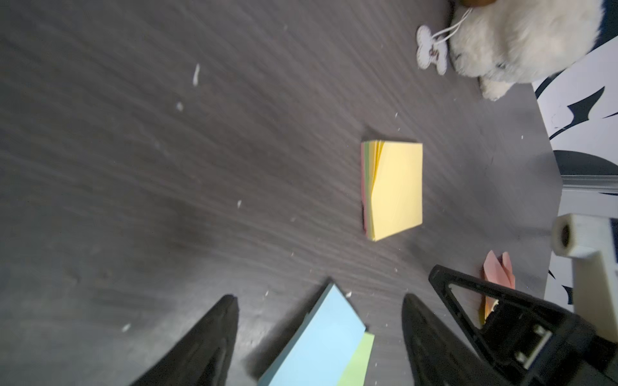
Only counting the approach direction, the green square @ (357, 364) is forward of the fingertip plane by 1.2 inches.
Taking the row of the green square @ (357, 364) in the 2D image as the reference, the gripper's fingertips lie above it.
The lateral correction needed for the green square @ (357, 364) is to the right.
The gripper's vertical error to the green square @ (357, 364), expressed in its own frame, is 4.3 inches down.
